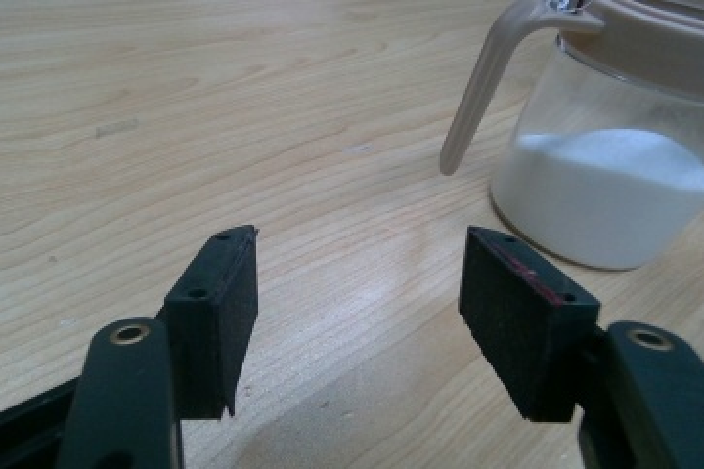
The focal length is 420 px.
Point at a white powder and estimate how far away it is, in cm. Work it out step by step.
Position in the image: (599, 190)
Edges: (562, 255), (637, 131)
Apparent size = sqrt((637 - 562)^2 + (255 - 131)^2) = 145 px
True size: about 5.6 cm
Distance = focal length * true size / apparent size = 420 * 5.6 / 145 = 16.2 cm
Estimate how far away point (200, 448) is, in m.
0.113
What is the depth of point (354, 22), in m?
0.381
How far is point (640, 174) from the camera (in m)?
0.150
